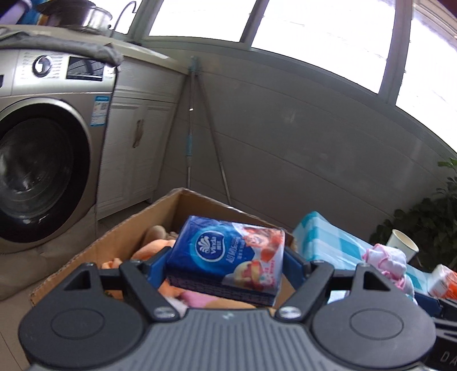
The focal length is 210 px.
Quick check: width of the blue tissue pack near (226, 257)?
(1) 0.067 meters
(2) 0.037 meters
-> 1
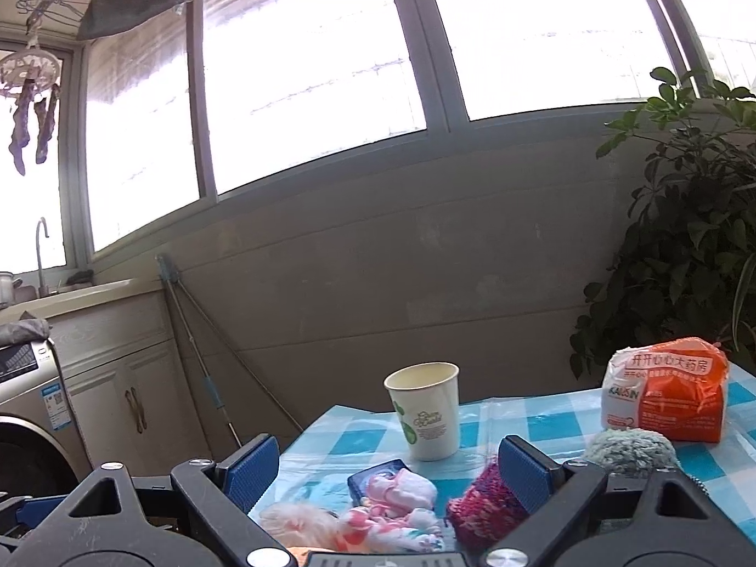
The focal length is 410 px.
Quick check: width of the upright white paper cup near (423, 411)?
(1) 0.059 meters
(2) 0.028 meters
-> 1
